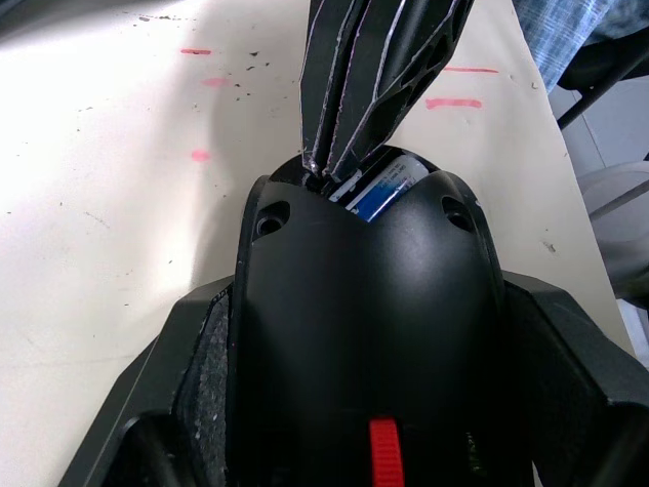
| line length the battery @ x=382, y=188 to the surface at x=24, y=229 | 100 mm |
| measured depth of the battery @ x=382, y=188 | 92 mm |
| the surface at x=327, y=163 camera distance | 90 mm |
| front-most of the surface at x=299, y=431, the surface at x=11, y=381 | the surface at x=299, y=431 |
| direct distance the surface at x=327, y=163–the surface at x=11, y=381 | 88 mm |
| the surface at x=24, y=229 vs the surface at x=233, y=318 closest | the surface at x=233, y=318 |
| the surface at x=380, y=51 depth (from camera) | 84 mm |
